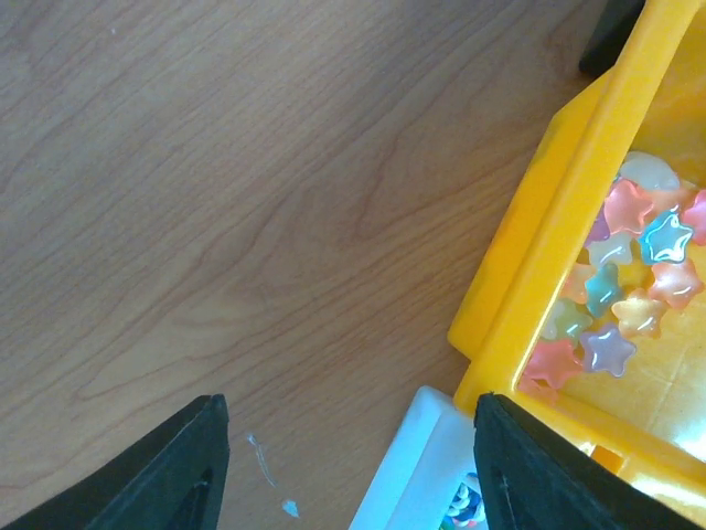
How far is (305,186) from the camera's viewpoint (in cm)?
17.6

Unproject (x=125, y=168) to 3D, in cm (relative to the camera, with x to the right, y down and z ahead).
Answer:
(-9.3, -4.1, 17.8)

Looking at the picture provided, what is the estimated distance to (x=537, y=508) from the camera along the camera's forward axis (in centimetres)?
6.5

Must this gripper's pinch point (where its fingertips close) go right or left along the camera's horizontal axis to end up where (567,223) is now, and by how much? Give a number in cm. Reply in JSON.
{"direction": "right", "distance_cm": 4.8}

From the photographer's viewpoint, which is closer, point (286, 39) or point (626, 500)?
point (626, 500)

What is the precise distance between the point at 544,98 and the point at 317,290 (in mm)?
121

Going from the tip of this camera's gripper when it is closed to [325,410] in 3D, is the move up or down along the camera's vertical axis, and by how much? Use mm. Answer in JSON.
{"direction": "down", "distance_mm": 24}

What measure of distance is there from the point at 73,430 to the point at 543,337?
0.638 feet

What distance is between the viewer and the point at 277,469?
6.95 inches

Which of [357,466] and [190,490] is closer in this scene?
[190,490]

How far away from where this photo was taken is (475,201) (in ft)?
0.572

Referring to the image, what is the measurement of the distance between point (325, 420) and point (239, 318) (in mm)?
54

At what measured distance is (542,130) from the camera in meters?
0.174

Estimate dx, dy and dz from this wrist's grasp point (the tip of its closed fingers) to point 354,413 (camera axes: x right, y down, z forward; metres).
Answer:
(0.002, 0.025, 0.081)

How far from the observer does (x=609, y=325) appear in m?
0.166

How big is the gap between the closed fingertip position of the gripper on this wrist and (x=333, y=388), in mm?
82

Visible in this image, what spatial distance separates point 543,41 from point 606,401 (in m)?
0.147

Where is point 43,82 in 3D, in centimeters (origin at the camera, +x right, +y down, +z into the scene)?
(-12.8, -7.8, 17.9)

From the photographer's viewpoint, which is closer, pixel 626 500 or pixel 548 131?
pixel 626 500

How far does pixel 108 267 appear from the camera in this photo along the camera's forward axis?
17.8cm

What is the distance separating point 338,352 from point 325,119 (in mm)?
95

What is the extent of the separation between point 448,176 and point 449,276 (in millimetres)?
41

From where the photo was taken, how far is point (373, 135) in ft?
0.575

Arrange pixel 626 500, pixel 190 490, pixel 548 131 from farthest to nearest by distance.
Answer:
1. pixel 548 131
2. pixel 190 490
3. pixel 626 500

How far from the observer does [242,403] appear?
0.177m

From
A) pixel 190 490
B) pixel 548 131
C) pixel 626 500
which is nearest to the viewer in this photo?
pixel 626 500

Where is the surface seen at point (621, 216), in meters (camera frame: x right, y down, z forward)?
(0.103, -0.019, 0.161)
